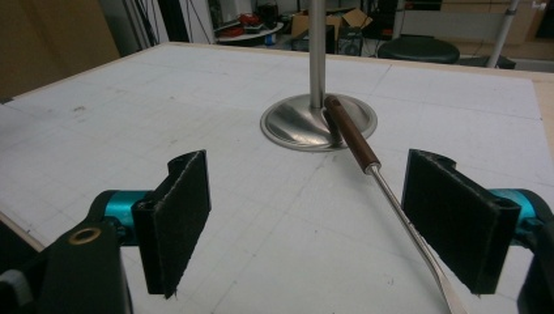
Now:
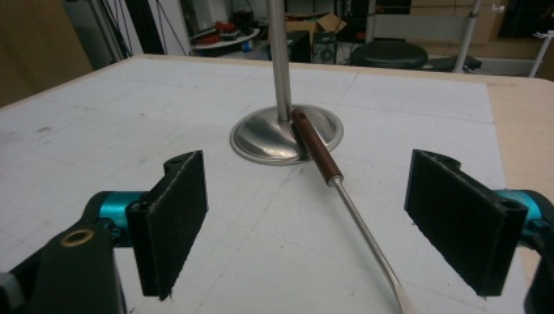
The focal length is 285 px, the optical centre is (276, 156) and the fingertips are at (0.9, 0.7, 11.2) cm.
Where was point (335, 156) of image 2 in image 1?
[370, 144]
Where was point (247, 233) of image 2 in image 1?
[280, 216]
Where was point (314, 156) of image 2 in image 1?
[349, 143]
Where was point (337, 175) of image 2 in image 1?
[375, 163]
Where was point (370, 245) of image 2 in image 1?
[411, 235]
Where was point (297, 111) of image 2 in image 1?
[331, 99]
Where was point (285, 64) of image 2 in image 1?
[322, 51]
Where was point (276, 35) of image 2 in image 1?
[315, 25]
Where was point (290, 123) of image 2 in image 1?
[323, 110]
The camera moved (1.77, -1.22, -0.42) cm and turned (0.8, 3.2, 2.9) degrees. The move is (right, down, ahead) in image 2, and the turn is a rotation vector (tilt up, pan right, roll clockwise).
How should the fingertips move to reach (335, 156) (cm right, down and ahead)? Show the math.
In image 1: (370, 144)
Lens distortion: small
Corrected for the turn = (370, 144) rotated by (-0.8, -3.2, -2.9) degrees = (352, 144)
Parallax in x = 352 - 335 = 17 px
Pixels from centre = 352 - 276 = 76 px
Depth = (focal length * move right - pixels from centre * move ahead) / parallax = (285 * 1.77 - 76 * (-0.42)) / 17 = (504.45 - (-31.92)) / 17 = 536.37 / 17 = 31.6 cm
Right of the camera = (x - centre x) * depth / focal length = (335 - 276) * 31.6 / 285 = 6.5 cm
Down from the camera = (y - centre y) * depth / focal length = (156 - 156) * 31.6 / 285 = 0.0 cm
Offset = (right, down, depth) - fingertips = (6.5, 0.0, 31.6) - (0.9, 0.7, 11.2) = (5.6, -0.7, 20.4) cm
Between the fingers? no
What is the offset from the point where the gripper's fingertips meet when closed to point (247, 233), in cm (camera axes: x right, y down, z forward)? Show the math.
In image 1: (280, 216)
Lens distortion: small
Corrected for the turn = (280, 216) rotated by (-0.8, -3.2, -2.9) degrees = (267, 220)
Parallax in x = 267 - 247 = 20 px
Pixels from centre = 267 - 276 = -9 px
Depth = (focal length * move right - pixels from centre * move ahead) / parallax = (285 * 1.77 - (-9) * (-0.42)) / 20 = (504.45 - 3.78) / 20 = 500.67 / 20 = 25.0 cm
Right of the camera = (x - centre x) * depth / focal length = (247 - 276) * 25.0 / 285 = -2.5 cm
Down from the camera = (y - centre y) * depth / focal length = (233 - 156) * 25.0 / 285 = 6.8 cm
Offset = (right, down, depth) - fingertips = (-2.5, 6.8, 25.0) - (0.9, 0.7, 11.2) = (-3.4, 6.1, 13.8) cm
Between the fingers? no
